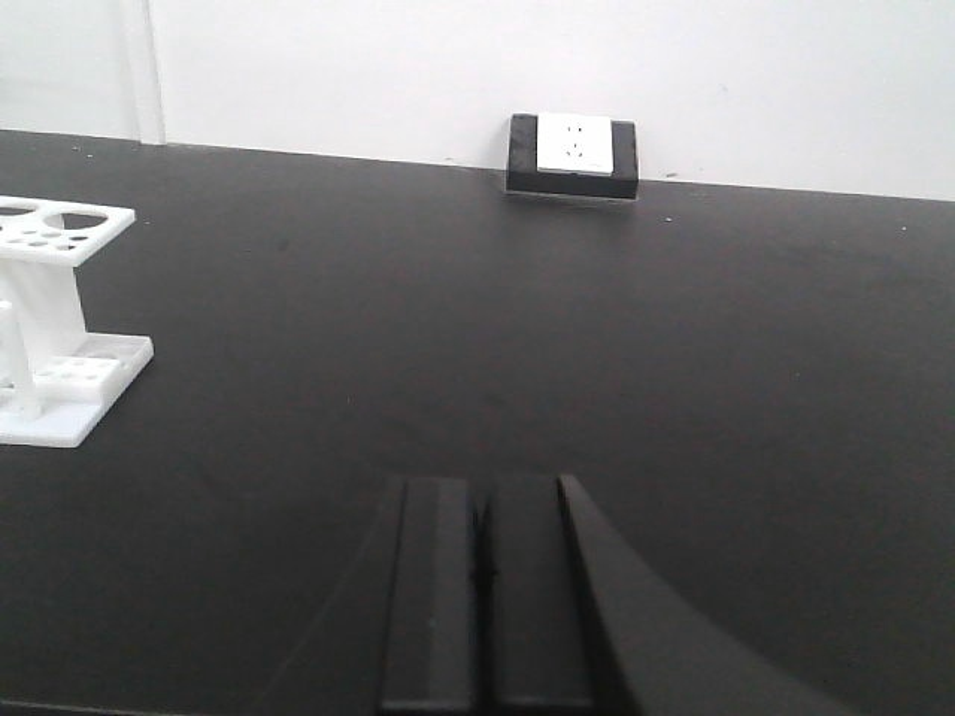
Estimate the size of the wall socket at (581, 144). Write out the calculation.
Physical span ≈ 8.3 cm
Endpoints: (537, 144), (612, 144)
Span in pixels = 612 - 537 = 75 px
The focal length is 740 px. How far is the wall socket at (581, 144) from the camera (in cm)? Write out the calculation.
Depth = focal length · physical span / span in pixels = 740 · 8.3 / 75 = 81.9 cm
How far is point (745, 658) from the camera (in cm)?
7.2
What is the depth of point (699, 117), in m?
0.884
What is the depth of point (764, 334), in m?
0.543
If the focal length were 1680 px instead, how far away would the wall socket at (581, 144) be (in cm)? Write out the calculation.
Depth = focal length · physical span / span in pixels = 1680 · 8.3 / 75 = 185.9 cm
